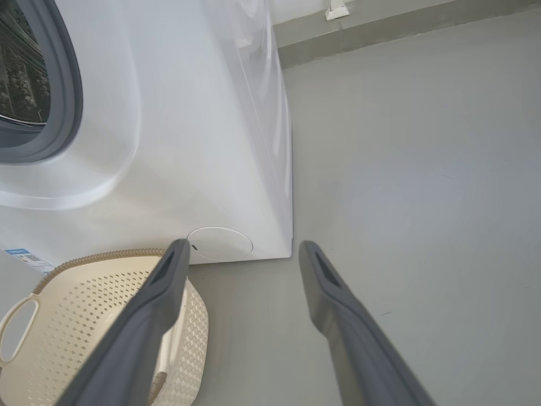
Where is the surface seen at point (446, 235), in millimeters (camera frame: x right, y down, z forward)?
(257, 48, 439)

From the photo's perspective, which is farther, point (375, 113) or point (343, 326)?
point (375, 113)

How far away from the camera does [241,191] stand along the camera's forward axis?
329 mm

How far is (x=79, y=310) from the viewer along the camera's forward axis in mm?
435

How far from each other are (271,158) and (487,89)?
581 millimetres

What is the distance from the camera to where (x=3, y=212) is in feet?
1.239

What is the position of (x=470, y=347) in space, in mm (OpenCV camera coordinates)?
(230, 167, 342)

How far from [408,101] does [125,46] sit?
0.648 meters

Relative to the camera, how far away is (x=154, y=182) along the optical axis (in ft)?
1.049

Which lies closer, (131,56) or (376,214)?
(131,56)

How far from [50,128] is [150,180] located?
126 mm

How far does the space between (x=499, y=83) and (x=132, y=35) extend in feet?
2.456

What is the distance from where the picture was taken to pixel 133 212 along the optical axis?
366mm

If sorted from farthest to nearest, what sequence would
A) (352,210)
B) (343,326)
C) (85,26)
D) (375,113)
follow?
(375,113) > (352,210) > (85,26) > (343,326)

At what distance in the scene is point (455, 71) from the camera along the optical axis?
0.709m

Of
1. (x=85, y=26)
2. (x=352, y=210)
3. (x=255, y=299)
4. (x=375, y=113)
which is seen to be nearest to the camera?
(x=85, y=26)

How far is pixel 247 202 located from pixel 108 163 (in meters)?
0.179

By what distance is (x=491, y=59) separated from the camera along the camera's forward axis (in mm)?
705

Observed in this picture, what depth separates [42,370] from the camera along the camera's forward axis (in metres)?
0.366

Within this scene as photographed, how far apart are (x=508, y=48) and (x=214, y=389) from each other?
38.22 inches

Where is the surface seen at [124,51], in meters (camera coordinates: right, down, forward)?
(-0.119, -0.125, 0.212)

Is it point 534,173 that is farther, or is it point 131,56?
point 534,173

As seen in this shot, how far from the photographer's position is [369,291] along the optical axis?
1.344 ft
